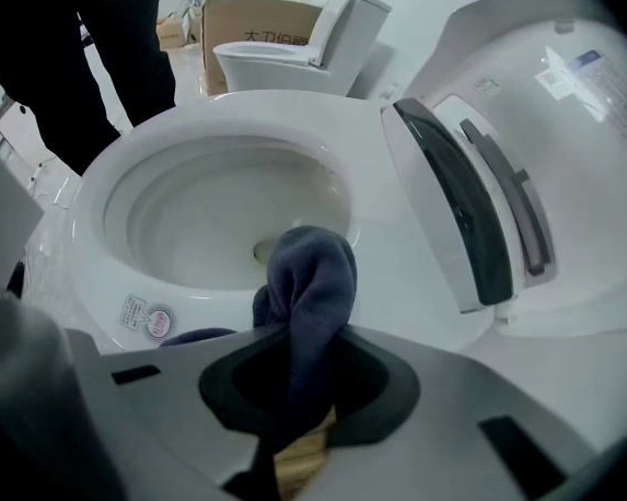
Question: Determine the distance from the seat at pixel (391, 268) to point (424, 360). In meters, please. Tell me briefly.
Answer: Straight-line distance, the seat at pixel (391, 268) to point (424, 360): 0.094 meters.

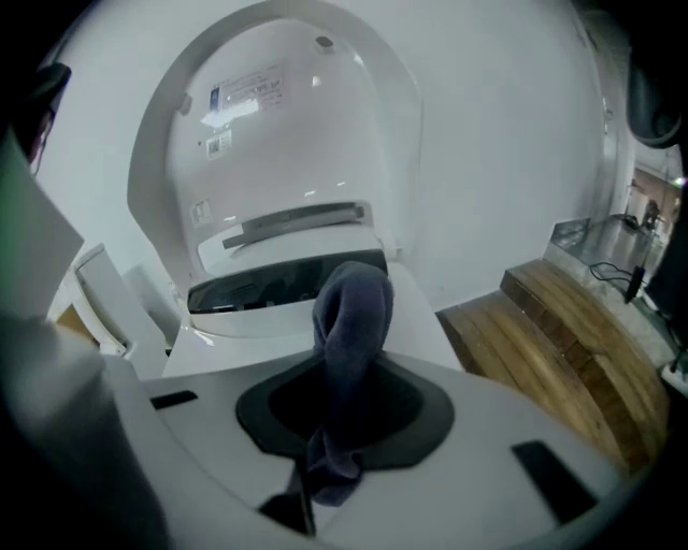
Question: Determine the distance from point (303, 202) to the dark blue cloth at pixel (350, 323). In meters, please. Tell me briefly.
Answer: Straight-line distance, point (303, 202) to the dark blue cloth at pixel (350, 323): 0.188 meters.

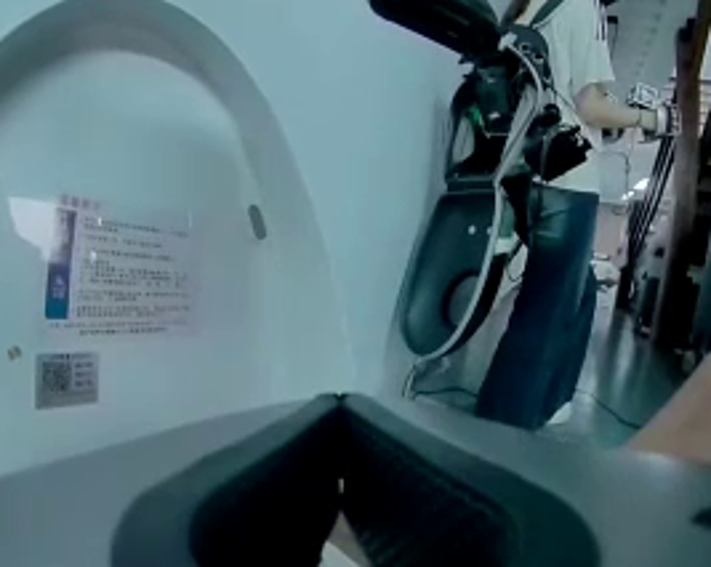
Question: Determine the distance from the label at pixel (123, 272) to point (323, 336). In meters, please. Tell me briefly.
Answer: Straight-line distance, the label at pixel (123, 272) to point (323, 336): 0.216 meters.

